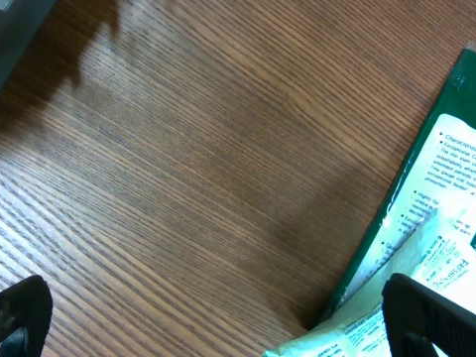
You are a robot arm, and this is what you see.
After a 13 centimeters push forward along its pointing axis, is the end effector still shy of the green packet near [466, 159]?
No
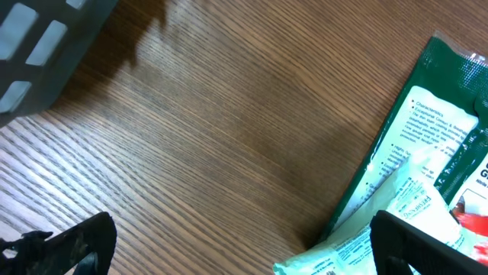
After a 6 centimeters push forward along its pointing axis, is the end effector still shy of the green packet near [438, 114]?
Yes
